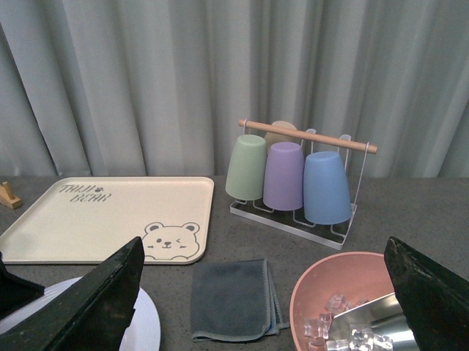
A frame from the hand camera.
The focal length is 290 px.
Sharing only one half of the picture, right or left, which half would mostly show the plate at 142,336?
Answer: left
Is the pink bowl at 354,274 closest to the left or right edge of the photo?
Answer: right
